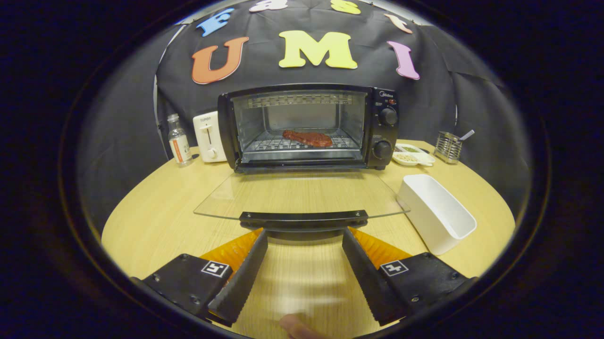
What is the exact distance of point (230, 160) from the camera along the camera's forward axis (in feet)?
0.96

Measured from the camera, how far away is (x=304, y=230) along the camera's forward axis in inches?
5.82

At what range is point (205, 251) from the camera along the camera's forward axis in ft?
0.44

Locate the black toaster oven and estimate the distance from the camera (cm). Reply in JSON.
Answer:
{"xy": [308, 126], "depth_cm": 47.2}

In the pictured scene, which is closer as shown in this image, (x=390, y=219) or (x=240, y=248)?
(x=240, y=248)

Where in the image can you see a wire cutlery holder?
[448,147]

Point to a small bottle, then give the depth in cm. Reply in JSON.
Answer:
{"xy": [179, 140], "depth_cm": 34.0}

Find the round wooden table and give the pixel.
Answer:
(155, 221)

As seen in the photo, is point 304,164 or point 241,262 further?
point 304,164

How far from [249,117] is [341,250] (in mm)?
361

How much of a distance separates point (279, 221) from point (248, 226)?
41 millimetres

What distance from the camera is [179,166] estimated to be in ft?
1.22

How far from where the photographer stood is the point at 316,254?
14.8 cm

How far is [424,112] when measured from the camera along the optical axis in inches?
23.50

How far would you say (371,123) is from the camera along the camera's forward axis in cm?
24.7

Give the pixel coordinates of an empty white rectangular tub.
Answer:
[436, 212]

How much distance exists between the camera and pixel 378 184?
11.05 inches

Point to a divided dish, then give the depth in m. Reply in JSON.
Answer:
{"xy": [413, 155], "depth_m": 0.367}

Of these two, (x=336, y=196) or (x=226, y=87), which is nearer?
(x=336, y=196)

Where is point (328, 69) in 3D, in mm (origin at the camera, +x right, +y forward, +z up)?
(99, 518, 524)

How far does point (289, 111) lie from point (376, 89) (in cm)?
30.6

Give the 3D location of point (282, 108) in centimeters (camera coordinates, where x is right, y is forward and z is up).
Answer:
(-7.6, 44.1, 23.0)

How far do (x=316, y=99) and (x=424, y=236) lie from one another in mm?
346
